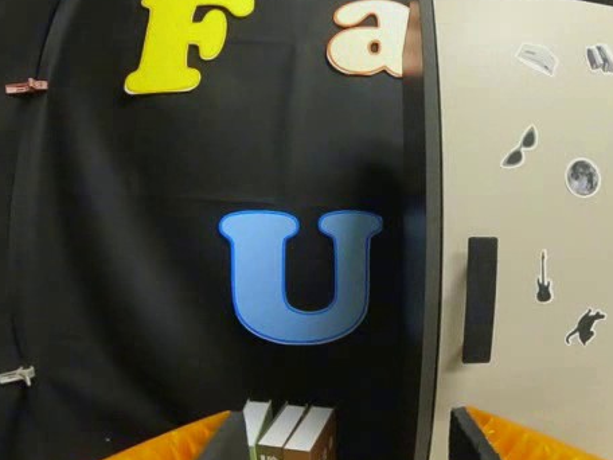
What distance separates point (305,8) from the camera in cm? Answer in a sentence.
The distance from the camera to point (305,8) is 87.7 centimetres.
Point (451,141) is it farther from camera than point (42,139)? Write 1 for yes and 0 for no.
0
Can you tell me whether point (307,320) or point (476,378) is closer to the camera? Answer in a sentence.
For point (307,320) versus point (476,378), closer to the camera is point (476,378).
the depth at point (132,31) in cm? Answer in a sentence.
In camera coordinates, point (132,31) has a depth of 85.2 centimetres.
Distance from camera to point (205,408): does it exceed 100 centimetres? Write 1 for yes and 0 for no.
0
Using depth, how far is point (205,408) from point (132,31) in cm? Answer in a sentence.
Measured in 3D, the distance from point (205,408) to point (132,31) is 97.6 centimetres.
